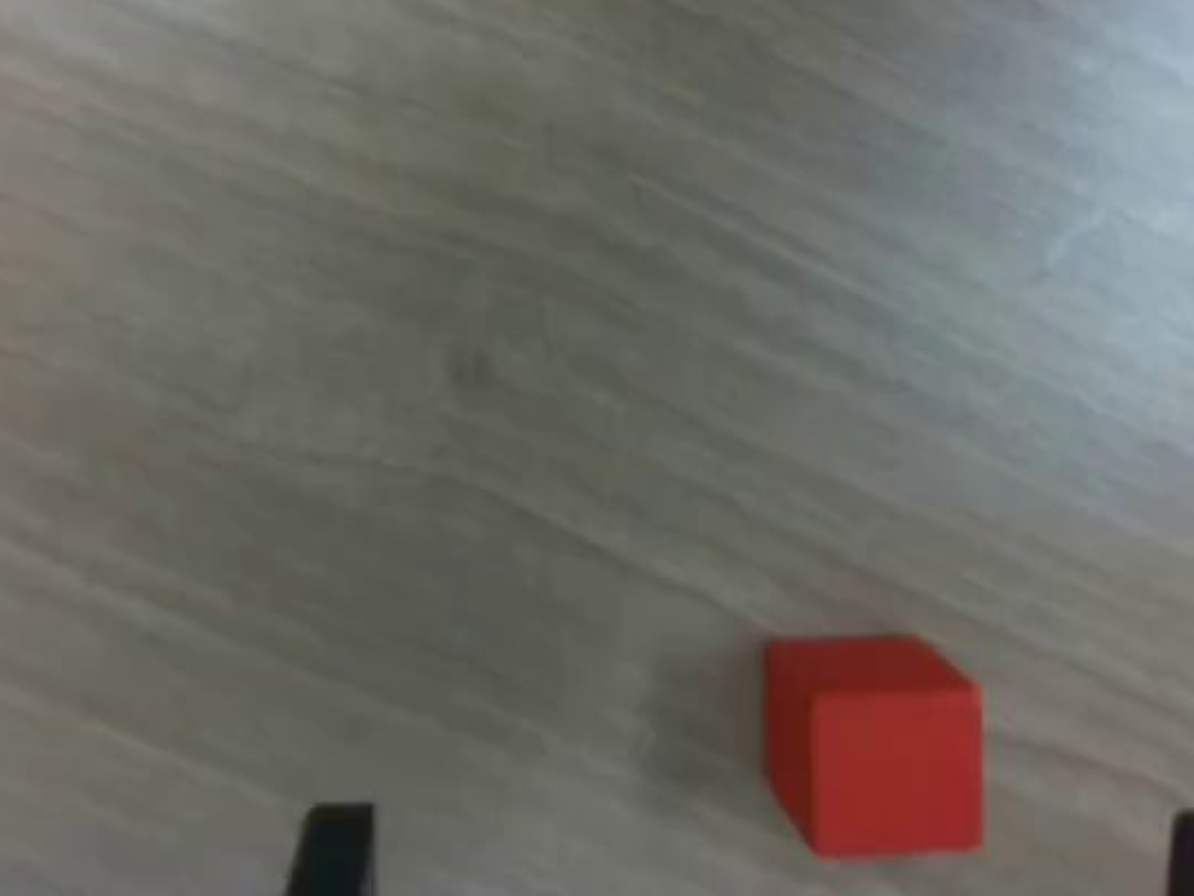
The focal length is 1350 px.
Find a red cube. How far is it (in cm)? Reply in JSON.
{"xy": [872, 717], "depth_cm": 19.9}
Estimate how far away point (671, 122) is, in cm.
21.1
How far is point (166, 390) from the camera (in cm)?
21.0
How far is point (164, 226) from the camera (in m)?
0.207
